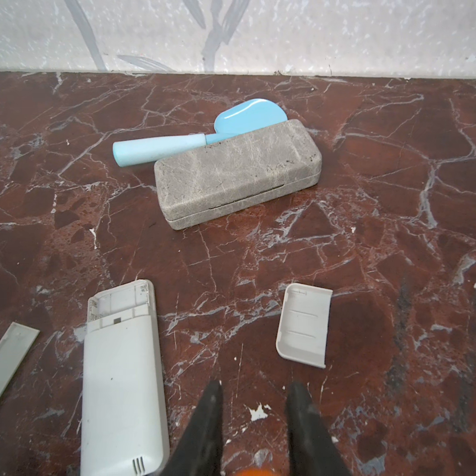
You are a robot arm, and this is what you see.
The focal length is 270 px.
Tell me the width of the grey case near (217, 179) in the real world.
around 0.071 m
What's the end-to-end length of the grey case near (217, 179)?
around 0.158 m
Find the depth of the blue scoop near (254, 114).
around 0.324 m
